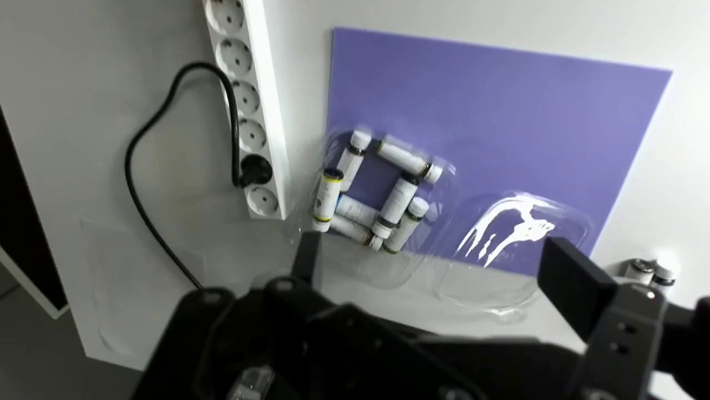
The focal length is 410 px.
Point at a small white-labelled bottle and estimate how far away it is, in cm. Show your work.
Pixel: (417, 209)
Edges: (388, 252), (424, 198)
Span in pixels = sqrt((424 - 388)^2 + (252 - 198)^2) = 65 px
Real span: about 8.2 cm
Depth = focal length * real span / span in pixels = 410 * 8.2 / 65 = 51.7 cm
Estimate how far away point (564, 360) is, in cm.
9.0
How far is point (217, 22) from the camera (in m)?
0.42
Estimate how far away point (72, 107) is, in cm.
53.4
